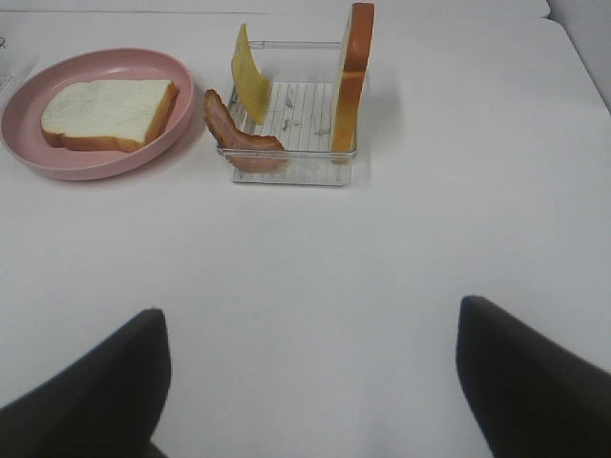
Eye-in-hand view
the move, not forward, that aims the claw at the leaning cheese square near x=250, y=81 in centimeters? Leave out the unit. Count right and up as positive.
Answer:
(-5.2, 1.8)
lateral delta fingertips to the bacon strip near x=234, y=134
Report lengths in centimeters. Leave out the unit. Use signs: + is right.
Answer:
-6.0
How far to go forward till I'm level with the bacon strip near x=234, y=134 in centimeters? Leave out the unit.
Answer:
34.8
